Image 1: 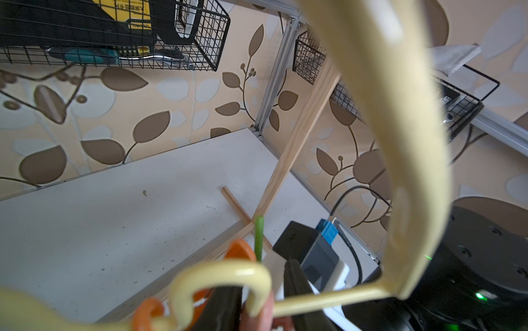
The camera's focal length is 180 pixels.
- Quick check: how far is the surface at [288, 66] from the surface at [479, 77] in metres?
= 0.491
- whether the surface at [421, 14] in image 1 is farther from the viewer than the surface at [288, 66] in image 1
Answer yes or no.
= No.
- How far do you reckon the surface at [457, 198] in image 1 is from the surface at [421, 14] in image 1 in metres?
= 0.407
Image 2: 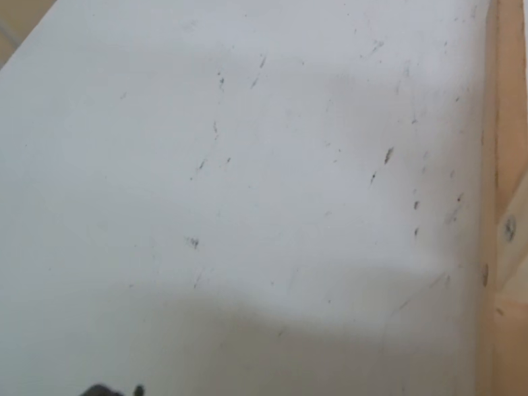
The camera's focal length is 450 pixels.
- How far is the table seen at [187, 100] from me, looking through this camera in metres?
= 0.223
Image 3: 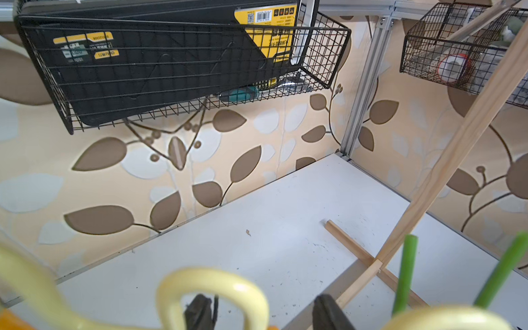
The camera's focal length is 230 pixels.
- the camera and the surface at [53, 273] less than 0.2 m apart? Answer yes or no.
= No.
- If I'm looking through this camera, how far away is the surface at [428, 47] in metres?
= 0.459
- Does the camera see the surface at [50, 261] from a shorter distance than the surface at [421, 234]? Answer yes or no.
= Yes.
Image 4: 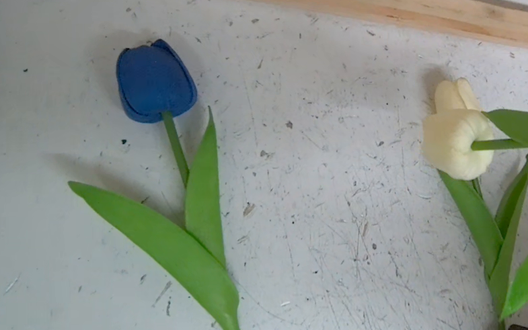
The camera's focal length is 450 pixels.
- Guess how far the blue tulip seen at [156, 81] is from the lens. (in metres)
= 0.270
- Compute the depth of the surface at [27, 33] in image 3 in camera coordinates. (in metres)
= 0.161
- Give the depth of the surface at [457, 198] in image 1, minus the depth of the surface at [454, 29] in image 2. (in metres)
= 0.242
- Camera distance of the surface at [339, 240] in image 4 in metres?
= 0.300
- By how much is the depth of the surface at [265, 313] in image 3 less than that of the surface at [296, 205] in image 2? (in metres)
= 0.114
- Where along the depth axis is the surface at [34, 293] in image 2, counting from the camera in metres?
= 0.190
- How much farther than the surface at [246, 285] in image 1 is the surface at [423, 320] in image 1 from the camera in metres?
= 0.084
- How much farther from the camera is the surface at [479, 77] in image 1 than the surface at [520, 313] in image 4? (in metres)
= 0.054
